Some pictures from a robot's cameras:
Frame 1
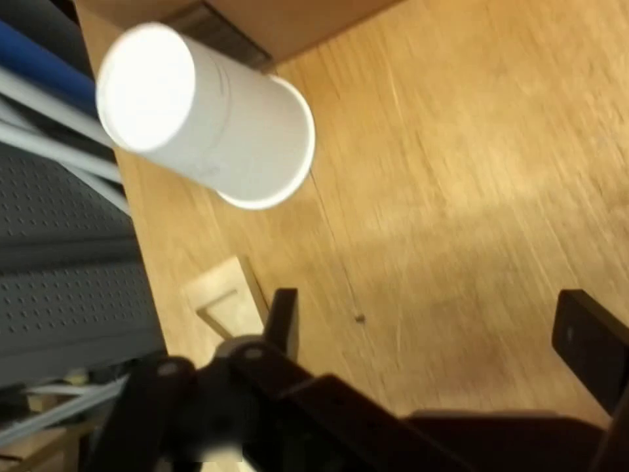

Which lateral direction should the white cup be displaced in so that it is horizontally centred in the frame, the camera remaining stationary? Right
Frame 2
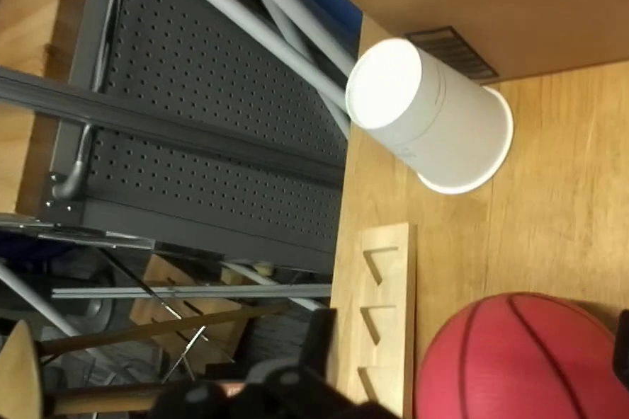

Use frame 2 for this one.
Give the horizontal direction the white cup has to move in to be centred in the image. Left
